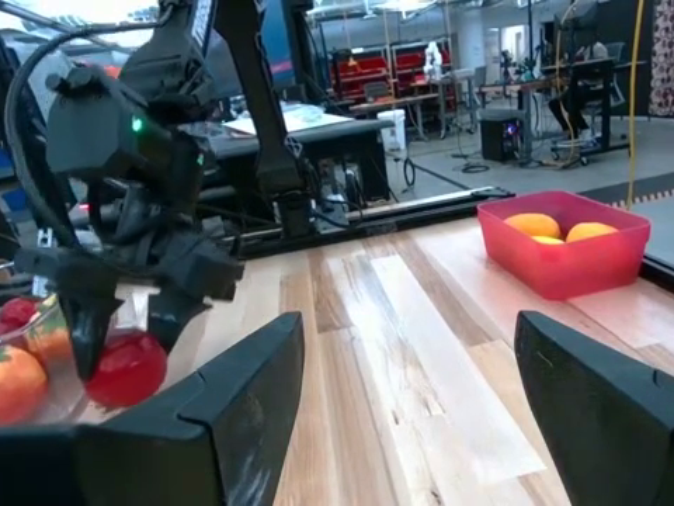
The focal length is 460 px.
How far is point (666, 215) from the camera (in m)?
2.98
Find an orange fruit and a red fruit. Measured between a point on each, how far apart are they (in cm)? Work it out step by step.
Orange fruit: at (535, 224), depth: about 57.4 cm
Red fruit: at (129, 374), depth: about 36.4 cm
Gap across the image: about 42.4 cm
Depth gap = 57.4 - 36.4 = 21.0 cm
Distance = sqrt(gap across the image^2 + depth gap^2) = sqrt(42.4^2 + 21.0^2) = 47.3 cm
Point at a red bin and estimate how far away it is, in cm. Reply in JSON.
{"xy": [589, 266], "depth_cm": 46.8}
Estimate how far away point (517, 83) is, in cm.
446.8
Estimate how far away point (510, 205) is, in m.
0.62
